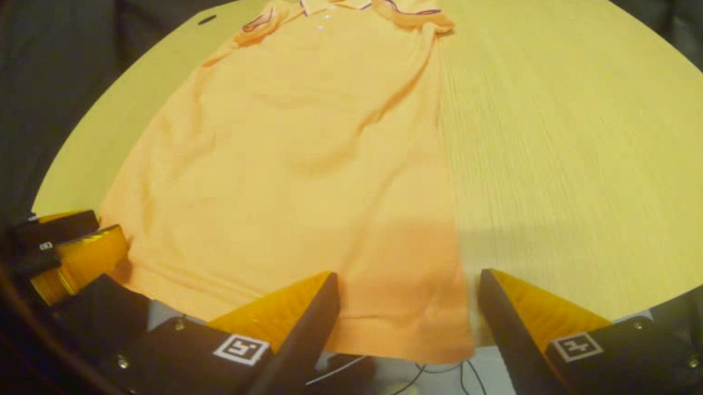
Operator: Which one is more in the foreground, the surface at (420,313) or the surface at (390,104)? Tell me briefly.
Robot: The surface at (420,313), I think.
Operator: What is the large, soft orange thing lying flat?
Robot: It is a shirt.
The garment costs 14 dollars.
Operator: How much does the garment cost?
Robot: The garment costs 14 dollars.
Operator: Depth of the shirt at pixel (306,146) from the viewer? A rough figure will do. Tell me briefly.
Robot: I'd say 9 inches.
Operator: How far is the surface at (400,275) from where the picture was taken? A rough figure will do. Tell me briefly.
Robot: That's 6 inches.
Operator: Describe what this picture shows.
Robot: An orange shirt is spread out on a light yellowish table, with black and orange gripper fingers at the bottom of the view.
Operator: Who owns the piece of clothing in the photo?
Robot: Can't tell from the photo.
